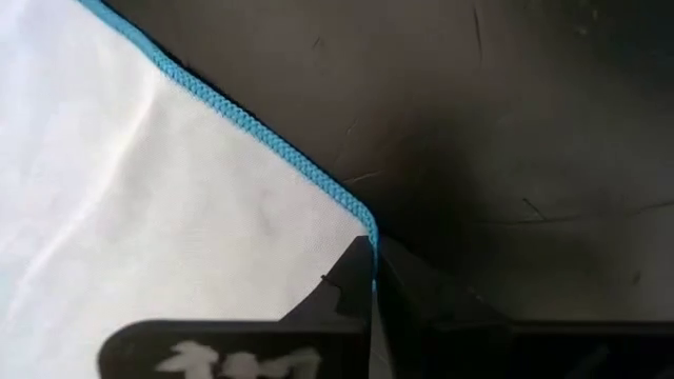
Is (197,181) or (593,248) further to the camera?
(197,181)

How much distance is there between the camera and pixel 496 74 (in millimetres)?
98

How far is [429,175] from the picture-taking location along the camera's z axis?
0.106 metres

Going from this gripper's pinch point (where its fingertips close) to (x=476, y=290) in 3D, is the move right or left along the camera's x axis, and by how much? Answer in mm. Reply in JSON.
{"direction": "right", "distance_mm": 34}

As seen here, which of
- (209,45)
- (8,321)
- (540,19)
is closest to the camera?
(540,19)

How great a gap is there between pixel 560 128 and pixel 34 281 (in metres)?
0.214

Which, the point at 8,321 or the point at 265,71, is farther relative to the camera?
the point at 8,321

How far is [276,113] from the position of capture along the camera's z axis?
0.114 metres

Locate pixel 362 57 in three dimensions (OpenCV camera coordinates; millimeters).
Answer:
(8, -42, 105)

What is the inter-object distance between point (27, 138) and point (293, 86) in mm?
117

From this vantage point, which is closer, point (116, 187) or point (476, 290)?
point (476, 290)

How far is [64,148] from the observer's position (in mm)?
135

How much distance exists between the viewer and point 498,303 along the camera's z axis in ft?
0.353

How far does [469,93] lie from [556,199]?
40 mm

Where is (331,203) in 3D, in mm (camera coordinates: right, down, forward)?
(-2, 4, 114)

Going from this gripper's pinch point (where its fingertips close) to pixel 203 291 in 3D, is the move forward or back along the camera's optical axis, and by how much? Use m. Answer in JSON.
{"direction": "forward", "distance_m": 0.022}

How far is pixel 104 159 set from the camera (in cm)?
13.2

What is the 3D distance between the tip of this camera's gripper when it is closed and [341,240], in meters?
0.012

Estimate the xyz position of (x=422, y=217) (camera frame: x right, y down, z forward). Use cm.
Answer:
(2.7, 0.8, 10.9)

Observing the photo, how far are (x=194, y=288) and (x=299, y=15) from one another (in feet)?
0.349

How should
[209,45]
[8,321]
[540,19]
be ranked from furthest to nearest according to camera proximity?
[8,321] > [209,45] > [540,19]

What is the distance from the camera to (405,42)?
102 millimetres

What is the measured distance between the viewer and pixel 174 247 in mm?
131

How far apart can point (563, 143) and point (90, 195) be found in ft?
0.558

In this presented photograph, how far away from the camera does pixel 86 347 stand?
149 millimetres

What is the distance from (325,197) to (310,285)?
33mm

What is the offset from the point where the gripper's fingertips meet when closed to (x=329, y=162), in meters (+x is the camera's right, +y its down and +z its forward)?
(-0.014, -0.028, 0.004)
